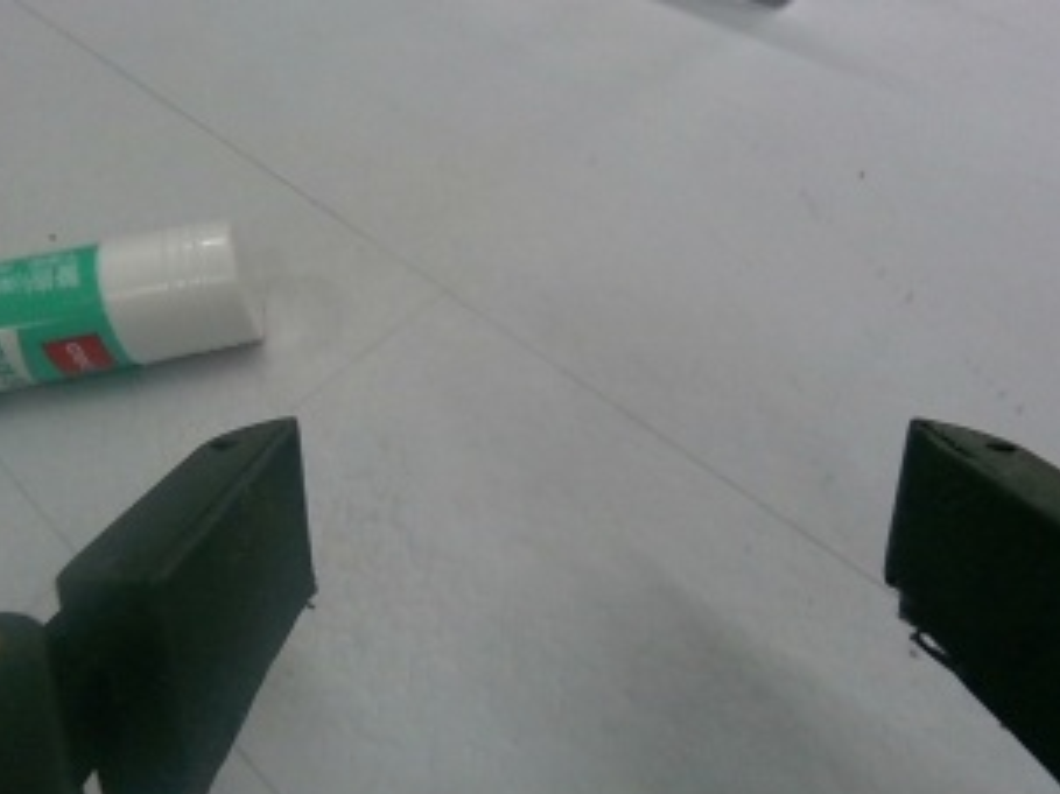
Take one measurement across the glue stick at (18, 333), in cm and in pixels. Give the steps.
Physical size: about 2.5 cm
Edges: (4, 260), (29, 387)
Size in pixels = sqrt((29 - 4)^2 + (387 - 260)^2) = 129 px
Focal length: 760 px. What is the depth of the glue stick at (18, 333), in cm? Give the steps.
Distance = focal length * physical size / size in pixels = 760 * 2.5 / 129 = 14.7 cm
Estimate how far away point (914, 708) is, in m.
0.13
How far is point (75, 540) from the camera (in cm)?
14.3
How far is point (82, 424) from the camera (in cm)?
15.7
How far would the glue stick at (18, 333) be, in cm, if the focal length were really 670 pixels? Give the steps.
Distance = focal length * physical size / size in pixels = 670 * 2.5 / 129 = 13.0 cm
